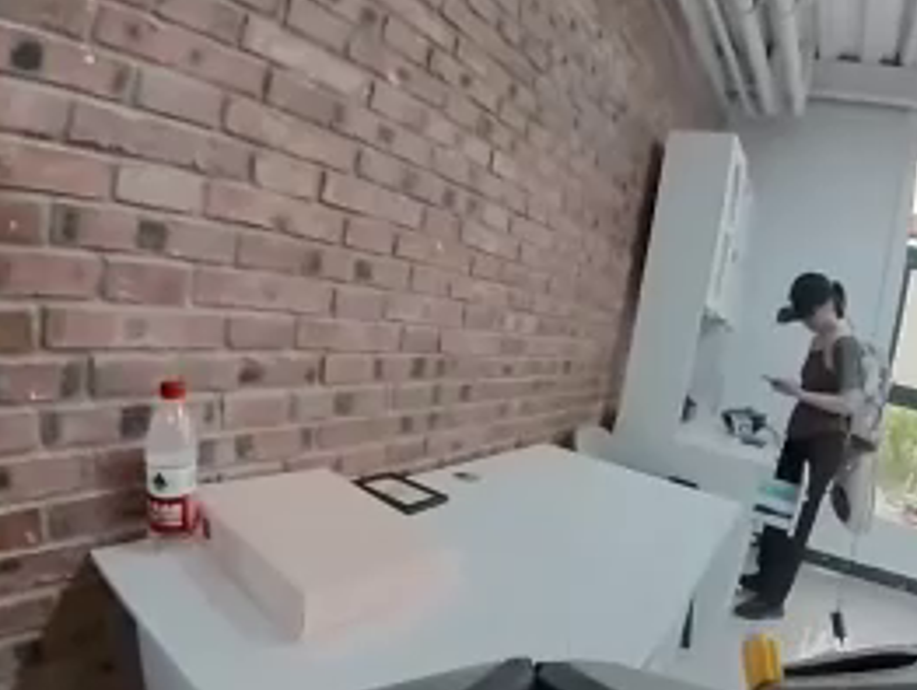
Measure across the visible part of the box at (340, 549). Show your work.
Actual span ≈ 27.7 cm
Opposite edges: (223, 569), (430, 534)
Span in the image = √((430 − 223)² + (569 − 534)²) = 210 px
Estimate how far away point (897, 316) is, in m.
2.864
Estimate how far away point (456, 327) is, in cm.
117.4
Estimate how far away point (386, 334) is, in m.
0.984
